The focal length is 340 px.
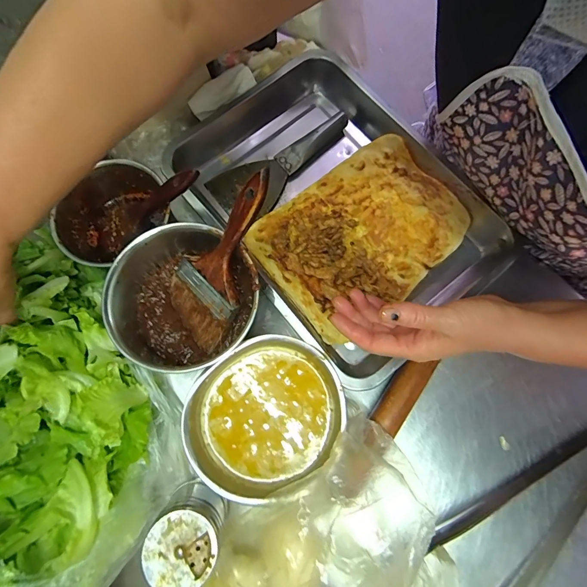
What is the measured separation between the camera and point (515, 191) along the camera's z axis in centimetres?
27.1

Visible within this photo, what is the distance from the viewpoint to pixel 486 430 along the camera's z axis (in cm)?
39.4

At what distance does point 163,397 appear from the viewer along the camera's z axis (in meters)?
0.373

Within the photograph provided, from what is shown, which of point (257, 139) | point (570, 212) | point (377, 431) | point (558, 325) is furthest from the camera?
point (257, 139)

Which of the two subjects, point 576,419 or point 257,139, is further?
point 257,139

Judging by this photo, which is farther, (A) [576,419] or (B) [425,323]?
(A) [576,419]

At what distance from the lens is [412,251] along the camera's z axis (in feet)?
1.455

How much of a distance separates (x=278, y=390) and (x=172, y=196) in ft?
0.785

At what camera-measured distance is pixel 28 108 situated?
0.719 feet

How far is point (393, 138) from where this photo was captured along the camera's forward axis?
1.491ft

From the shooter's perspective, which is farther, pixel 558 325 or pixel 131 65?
pixel 558 325

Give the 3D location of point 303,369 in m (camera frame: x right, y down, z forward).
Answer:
(0.010, 0.082, 0.371)

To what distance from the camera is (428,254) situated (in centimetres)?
43.8

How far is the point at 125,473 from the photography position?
0.354 m

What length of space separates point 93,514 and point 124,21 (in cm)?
38.7

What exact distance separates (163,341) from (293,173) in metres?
0.283

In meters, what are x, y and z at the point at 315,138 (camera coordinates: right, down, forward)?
(0.031, -0.216, 0.479)

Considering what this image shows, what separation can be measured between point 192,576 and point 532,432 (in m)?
0.376

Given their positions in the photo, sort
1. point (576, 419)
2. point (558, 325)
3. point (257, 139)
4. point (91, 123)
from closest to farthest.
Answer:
point (91, 123) → point (558, 325) → point (576, 419) → point (257, 139)

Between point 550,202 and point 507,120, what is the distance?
66 mm

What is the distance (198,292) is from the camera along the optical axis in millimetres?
384

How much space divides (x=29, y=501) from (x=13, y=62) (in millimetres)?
352

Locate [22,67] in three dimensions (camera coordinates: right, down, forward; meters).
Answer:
(-0.170, -0.142, 0.216)
